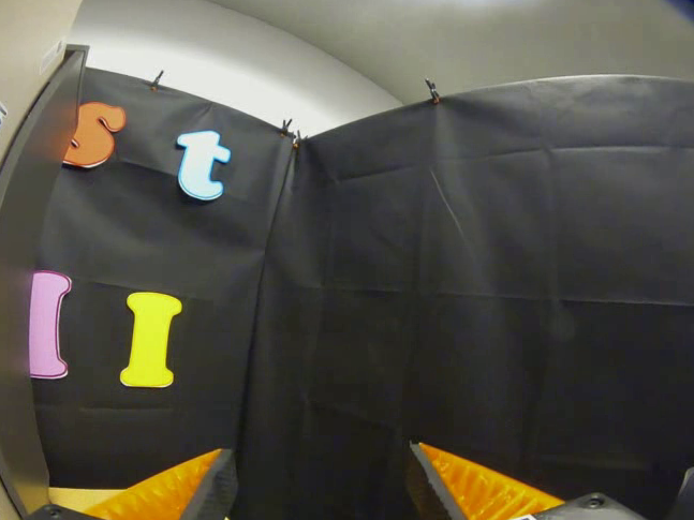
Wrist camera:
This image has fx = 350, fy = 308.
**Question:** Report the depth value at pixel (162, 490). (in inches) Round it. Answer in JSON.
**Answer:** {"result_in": 3}

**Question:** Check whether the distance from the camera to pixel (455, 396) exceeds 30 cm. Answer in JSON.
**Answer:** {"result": true}

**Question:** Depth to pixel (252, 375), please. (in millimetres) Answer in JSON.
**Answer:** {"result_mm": 1070}

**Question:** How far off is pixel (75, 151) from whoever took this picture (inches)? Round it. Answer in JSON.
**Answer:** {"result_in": 27}

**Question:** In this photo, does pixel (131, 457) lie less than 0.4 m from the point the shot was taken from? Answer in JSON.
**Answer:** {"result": false}

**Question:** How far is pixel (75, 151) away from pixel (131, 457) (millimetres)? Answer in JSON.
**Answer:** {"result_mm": 1041}

